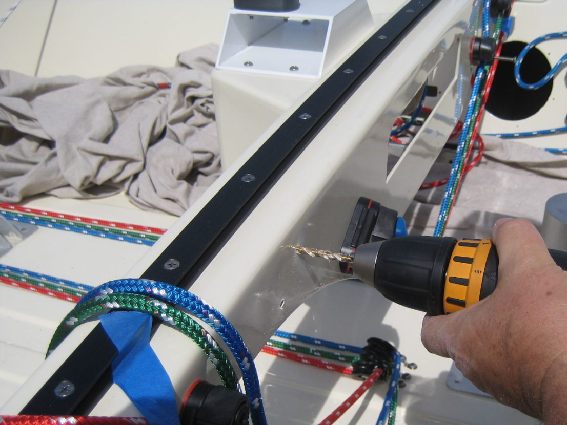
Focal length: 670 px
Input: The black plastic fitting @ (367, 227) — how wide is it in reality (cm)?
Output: 3.5
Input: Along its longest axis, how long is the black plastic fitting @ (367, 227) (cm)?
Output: 6.1
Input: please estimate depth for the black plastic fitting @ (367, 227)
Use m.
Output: 0.540
